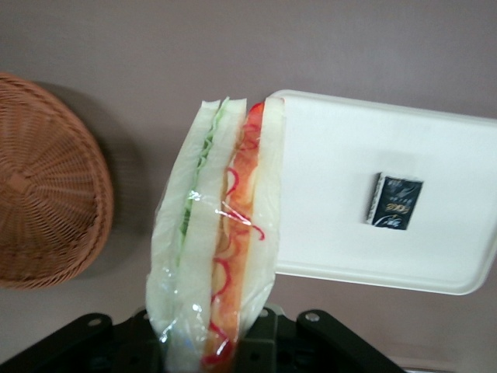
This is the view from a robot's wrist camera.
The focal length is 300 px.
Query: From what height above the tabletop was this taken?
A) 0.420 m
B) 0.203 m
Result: A) 0.420 m
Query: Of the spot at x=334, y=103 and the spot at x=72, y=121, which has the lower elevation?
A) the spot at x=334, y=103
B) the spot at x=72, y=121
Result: A) the spot at x=334, y=103
